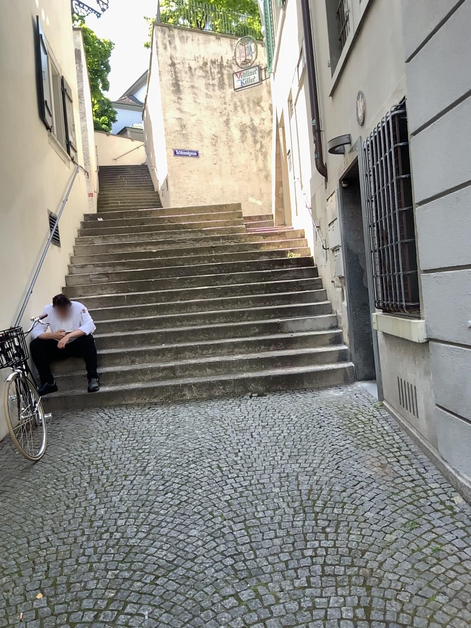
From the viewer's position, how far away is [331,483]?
3162 mm

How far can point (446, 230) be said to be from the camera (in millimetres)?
2779

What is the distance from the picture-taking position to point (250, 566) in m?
2.41

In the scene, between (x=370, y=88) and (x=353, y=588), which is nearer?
(x=353, y=588)

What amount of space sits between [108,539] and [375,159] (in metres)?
2.97

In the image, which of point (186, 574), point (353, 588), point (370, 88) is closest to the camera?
point (353, 588)

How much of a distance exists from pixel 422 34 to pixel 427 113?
1.42 ft

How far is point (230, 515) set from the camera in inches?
114

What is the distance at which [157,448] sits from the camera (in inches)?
157

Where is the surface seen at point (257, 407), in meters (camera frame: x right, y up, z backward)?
(0.20, -0.89, -4.89)

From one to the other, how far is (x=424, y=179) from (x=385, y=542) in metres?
1.92

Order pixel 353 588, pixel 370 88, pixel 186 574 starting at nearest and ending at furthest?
1. pixel 353 588
2. pixel 186 574
3. pixel 370 88

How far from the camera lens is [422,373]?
333cm

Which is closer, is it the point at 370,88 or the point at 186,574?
the point at 186,574

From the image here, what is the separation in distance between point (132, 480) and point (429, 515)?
6.07 ft

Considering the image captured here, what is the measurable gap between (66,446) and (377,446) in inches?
94.7

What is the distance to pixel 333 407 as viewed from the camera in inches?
183

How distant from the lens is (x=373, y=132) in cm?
375

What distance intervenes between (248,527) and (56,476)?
5.15 feet

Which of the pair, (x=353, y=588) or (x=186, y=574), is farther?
(x=186, y=574)

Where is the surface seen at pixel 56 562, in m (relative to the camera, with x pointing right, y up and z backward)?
(-0.88, -1.23, -2.57)

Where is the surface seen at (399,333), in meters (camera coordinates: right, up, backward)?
(1.12, -0.15, -3.61)

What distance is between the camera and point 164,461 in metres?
3.75
